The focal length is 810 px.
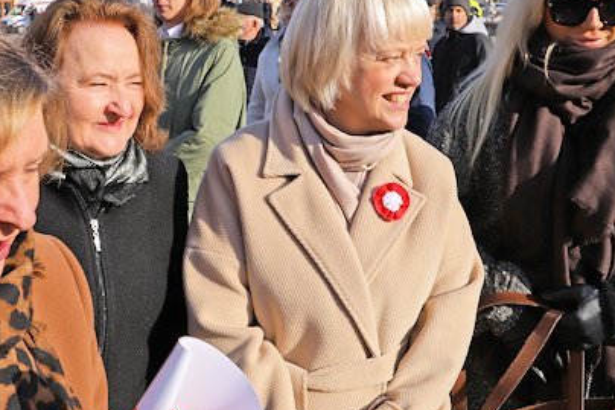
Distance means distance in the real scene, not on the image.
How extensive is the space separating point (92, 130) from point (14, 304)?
71cm

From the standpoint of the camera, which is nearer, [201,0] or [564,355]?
[564,355]

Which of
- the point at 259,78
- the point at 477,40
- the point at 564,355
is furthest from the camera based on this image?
the point at 477,40

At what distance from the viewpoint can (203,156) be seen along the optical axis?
362 cm

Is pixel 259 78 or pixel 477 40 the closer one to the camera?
pixel 259 78

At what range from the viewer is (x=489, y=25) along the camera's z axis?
16539 mm

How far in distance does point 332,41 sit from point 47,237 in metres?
0.87

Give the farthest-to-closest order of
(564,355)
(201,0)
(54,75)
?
(201,0) > (564,355) > (54,75)

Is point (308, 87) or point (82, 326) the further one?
point (308, 87)

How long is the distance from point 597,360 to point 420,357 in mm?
657

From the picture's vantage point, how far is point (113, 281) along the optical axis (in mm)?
2109

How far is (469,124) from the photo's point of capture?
8.16 ft

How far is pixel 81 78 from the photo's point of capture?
2159 mm

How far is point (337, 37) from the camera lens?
210 cm

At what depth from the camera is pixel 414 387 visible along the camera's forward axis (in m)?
2.01

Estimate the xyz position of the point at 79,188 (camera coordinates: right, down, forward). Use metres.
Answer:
(-0.60, -0.04, 2.10)

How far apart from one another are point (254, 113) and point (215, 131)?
187 cm

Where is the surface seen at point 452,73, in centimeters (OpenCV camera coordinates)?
(127, -116, 743)

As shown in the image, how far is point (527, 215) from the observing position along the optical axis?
2.37 meters

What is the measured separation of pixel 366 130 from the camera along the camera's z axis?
84.4 inches

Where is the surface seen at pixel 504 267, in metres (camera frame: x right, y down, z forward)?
(0.55, 0.18, 2.40)

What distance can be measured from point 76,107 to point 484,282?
4.04 feet

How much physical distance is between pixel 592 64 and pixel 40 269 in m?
1.59
